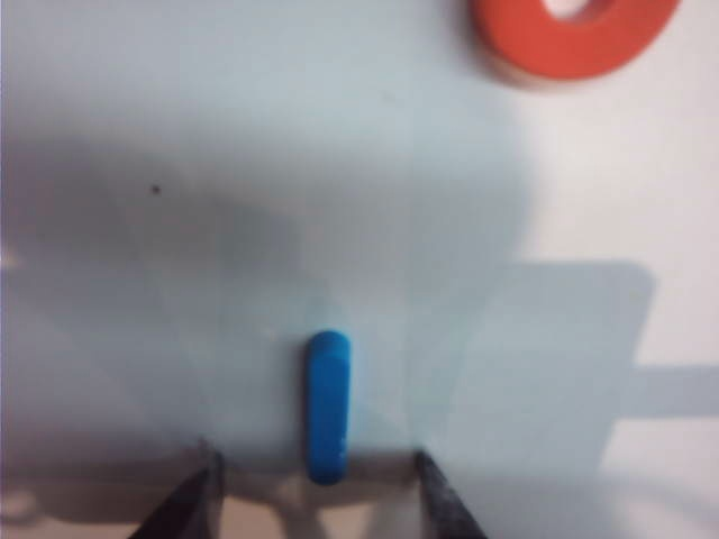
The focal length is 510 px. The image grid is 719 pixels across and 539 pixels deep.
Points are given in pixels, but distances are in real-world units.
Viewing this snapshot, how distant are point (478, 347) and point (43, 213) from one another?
0.218 ft

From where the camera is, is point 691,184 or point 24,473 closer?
point 691,184

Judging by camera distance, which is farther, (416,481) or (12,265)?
(416,481)

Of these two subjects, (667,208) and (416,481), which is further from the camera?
(416,481)

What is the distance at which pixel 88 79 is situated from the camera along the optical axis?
0.202 ft

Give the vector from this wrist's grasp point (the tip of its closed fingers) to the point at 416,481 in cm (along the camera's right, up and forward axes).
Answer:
(1.8, -0.4, 0.2)

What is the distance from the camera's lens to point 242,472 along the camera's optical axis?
9.5 cm

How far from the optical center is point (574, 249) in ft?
0.245

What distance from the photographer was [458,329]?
0.081m

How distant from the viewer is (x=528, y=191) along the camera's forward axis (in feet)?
0.230

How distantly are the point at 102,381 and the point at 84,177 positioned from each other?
0.115 feet

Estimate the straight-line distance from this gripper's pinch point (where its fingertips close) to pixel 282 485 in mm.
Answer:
8

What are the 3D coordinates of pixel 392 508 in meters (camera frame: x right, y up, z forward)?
(0.005, -0.047, 0.101)

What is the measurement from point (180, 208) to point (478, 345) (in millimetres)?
50

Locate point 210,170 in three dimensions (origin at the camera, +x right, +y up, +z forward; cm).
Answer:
(-2.0, 1.3, 6.7)

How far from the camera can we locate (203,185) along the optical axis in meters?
0.068

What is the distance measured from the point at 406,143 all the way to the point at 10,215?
0.054m

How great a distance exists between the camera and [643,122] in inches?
2.60

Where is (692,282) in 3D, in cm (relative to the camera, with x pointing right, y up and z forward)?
(5.0, -0.2, 7.8)

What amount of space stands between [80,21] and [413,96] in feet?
0.130

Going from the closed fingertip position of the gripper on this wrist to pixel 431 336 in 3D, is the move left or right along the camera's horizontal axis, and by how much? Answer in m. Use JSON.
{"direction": "right", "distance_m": 0.019}

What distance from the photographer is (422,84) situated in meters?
0.063

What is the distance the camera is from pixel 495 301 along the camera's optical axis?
7.8 cm

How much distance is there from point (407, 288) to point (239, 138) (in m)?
0.032
